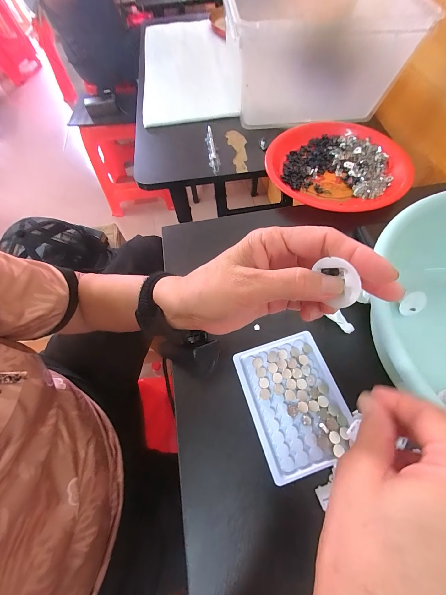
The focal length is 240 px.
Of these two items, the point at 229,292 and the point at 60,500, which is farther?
the point at 60,500

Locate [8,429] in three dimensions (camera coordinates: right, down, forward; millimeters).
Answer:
(-175, 107, 196)

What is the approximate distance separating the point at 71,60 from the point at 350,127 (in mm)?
1294

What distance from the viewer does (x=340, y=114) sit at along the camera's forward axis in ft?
1.471

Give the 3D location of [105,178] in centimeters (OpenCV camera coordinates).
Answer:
(-60.1, -60.6, 123.3)

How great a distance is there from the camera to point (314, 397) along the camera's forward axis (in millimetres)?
259

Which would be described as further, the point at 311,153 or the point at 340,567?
the point at 311,153

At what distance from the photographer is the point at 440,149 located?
0.421 metres

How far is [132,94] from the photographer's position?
96.0 centimetres

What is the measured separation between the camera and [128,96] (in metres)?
0.966

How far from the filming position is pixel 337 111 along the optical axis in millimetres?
442

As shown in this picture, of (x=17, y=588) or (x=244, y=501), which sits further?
(x=244, y=501)

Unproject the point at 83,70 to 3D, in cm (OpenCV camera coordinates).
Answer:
(-60.4, -97.7, 104.1)

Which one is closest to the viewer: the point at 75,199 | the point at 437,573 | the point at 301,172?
the point at 437,573

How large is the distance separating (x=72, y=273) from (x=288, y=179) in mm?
362

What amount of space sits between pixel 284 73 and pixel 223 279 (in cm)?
38.0

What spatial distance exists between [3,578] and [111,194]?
1.408 meters

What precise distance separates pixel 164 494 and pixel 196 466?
3.21 inches

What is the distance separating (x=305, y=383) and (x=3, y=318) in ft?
1.016

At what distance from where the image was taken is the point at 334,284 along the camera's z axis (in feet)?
0.487

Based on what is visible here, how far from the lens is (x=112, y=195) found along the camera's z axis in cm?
128.1

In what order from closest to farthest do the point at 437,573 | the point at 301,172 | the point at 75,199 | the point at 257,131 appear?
the point at 437,573 → the point at 301,172 → the point at 257,131 → the point at 75,199

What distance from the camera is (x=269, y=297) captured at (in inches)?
6.07
